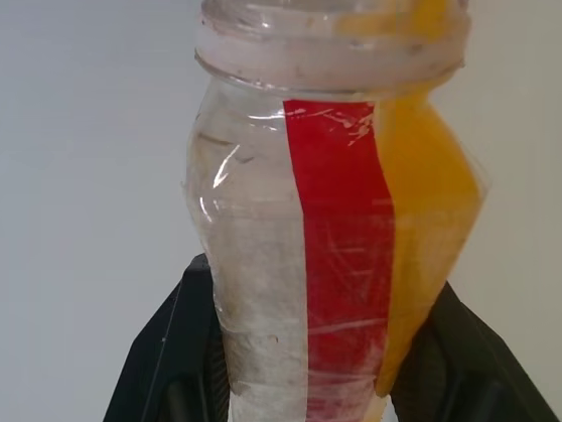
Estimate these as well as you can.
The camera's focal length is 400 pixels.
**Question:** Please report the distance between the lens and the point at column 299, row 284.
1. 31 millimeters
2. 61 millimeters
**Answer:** 2.

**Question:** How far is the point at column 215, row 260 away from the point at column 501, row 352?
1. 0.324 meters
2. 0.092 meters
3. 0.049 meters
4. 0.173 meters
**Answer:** 3.

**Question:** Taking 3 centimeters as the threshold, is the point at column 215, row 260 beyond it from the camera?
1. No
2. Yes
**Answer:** 2.

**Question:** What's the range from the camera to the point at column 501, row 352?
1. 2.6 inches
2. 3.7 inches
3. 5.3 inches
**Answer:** 1.

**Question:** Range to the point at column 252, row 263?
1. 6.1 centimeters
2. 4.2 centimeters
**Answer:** 1.

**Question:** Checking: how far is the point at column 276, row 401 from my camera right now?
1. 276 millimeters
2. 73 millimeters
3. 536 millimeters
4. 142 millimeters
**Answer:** 2.

